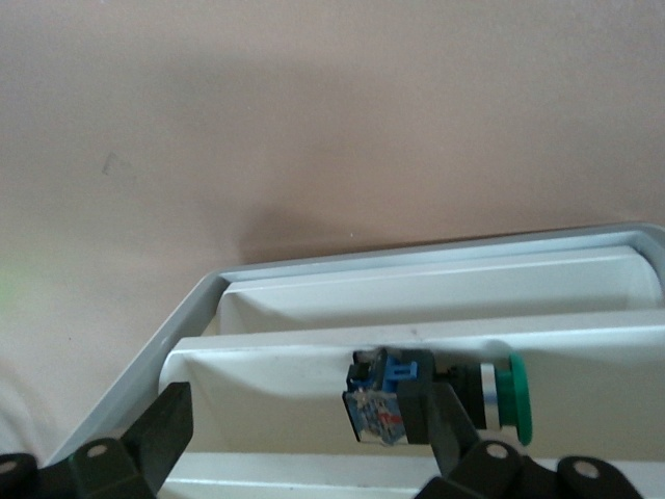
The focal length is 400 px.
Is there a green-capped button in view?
yes
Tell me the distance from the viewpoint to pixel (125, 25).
23.4cm
